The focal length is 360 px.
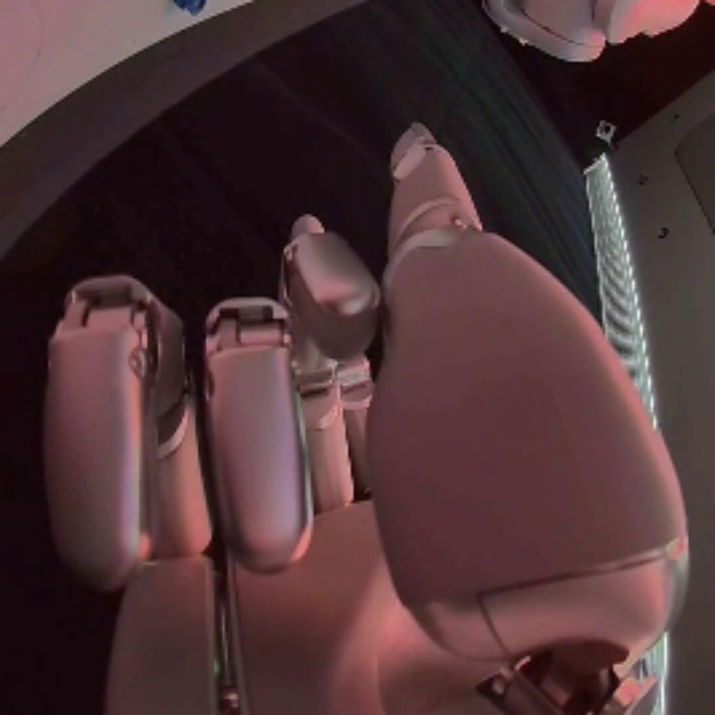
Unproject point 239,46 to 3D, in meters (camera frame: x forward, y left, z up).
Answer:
(0.352, 0.150, 0.285)

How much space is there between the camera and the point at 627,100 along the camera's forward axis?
200.4 cm

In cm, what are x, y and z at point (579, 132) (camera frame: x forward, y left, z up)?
(230.2, -178.1, 142.6)

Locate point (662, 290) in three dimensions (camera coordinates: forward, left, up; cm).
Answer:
(153.2, -168.7, 24.2)

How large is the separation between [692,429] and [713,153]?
5.088 ft

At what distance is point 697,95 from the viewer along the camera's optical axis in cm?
161.7

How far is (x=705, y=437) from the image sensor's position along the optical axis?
109.9 centimetres

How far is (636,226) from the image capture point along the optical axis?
1853 mm

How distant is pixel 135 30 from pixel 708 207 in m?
2.552

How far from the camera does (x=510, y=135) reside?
170.2cm

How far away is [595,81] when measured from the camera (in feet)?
6.660

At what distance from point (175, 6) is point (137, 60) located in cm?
5.2

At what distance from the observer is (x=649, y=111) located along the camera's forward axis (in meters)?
1.970

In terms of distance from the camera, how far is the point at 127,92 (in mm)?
244

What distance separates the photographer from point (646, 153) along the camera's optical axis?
194.8 cm

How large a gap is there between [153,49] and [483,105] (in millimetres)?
1773

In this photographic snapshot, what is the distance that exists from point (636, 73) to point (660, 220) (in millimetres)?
1105
